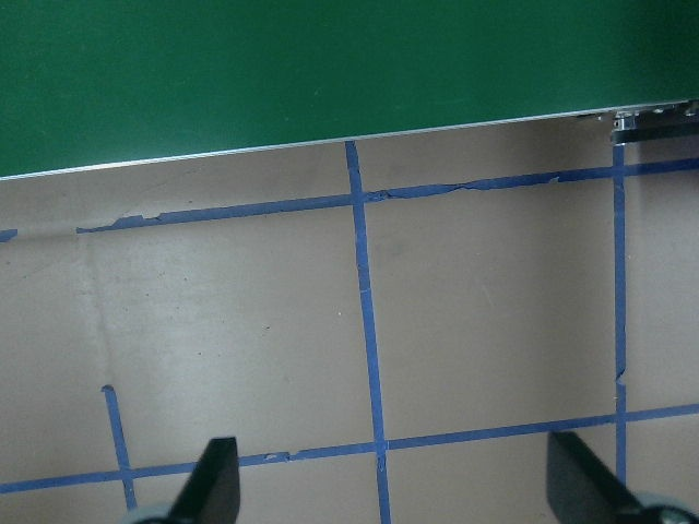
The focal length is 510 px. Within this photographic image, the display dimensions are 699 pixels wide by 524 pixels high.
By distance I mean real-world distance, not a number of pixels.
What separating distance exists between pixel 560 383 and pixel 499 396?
2.37 inches

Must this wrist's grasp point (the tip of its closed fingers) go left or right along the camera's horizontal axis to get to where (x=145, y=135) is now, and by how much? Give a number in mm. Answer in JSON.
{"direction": "left", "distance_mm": 160}

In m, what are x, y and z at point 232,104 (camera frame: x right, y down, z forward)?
(-0.086, -0.114, 0.365)

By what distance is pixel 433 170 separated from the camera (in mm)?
450

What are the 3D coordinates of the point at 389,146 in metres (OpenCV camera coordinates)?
(0.033, -0.101, 0.445)

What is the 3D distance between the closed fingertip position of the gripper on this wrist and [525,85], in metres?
0.303

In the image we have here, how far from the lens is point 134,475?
0.486m

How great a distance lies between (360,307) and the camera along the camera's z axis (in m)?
0.468

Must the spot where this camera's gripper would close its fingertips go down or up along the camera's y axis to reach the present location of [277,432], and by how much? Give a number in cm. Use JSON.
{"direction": "down", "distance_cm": 10.6}

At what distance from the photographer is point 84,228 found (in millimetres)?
446

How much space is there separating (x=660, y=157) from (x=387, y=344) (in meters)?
0.299

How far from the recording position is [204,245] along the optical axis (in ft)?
1.486

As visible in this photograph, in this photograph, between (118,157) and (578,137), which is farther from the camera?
(578,137)

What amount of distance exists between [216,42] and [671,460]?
1.859 ft

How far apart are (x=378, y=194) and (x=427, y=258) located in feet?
0.240

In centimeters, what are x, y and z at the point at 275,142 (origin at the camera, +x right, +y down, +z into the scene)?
(-5.5, -8.7, 37.0)

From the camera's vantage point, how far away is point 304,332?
47.0cm

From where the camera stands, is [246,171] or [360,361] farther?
[360,361]

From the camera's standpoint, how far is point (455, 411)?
19.25 inches

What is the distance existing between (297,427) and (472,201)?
0.878ft

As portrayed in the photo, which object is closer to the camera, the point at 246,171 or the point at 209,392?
the point at 246,171

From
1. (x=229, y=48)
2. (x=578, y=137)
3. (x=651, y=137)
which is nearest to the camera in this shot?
(x=229, y=48)

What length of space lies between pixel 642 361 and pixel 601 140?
0.709 feet

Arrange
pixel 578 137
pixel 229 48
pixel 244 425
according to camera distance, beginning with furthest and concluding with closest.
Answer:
pixel 244 425, pixel 578 137, pixel 229 48

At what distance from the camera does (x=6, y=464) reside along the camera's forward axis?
480 millimetres

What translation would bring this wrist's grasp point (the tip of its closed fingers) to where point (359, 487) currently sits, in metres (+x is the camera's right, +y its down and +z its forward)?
(-0.004, 0.164, 0.338)

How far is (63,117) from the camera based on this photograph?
0.363 meters
